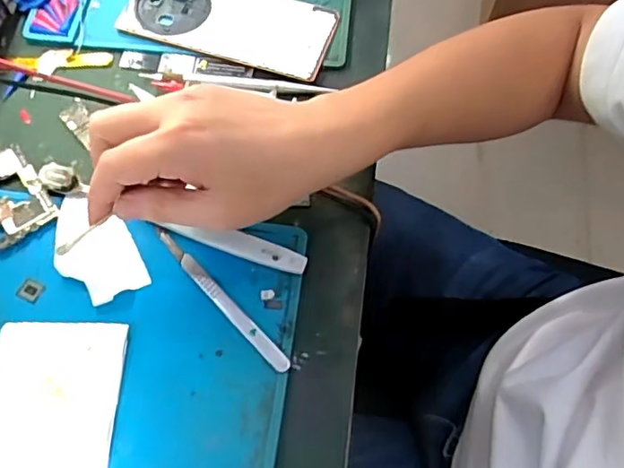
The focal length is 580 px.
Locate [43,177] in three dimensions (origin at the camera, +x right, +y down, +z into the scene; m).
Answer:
(-0.177, -0.038, 0.385)

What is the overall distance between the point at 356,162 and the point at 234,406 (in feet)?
0.511

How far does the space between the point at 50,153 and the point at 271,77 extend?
0.543 ft

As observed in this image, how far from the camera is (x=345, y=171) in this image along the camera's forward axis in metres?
0.331

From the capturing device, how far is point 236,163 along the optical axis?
293 mm

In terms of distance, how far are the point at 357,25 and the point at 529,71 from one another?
14.3 cm

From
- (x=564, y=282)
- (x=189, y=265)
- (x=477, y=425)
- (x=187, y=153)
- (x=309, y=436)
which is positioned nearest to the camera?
(x=187, y=153)

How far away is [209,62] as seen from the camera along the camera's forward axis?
439mm

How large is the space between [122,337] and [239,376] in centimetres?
7.4

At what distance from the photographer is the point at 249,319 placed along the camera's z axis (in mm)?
353

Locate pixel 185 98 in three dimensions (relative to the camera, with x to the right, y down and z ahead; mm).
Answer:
(-67, -72, 308)

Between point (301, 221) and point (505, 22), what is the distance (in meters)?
0.197

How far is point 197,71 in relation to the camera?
1.429 ft

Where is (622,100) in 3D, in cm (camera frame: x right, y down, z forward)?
(18.9, -8.1, 35.5)

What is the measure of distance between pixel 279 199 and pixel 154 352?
0.398ft

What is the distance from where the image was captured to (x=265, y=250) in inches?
14.47

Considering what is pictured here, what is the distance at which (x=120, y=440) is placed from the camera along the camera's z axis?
32.3cm

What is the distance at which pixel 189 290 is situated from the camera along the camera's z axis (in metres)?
0.363

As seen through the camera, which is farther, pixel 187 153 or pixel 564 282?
pixel 564 282

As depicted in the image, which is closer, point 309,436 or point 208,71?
point 309,436

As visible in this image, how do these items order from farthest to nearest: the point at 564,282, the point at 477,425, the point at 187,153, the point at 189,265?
the point at 564,282 > the point at 477,425 > the point at 189,265 > the point at 187,153

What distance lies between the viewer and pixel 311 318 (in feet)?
1.175

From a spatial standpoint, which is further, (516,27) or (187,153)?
(516,27)
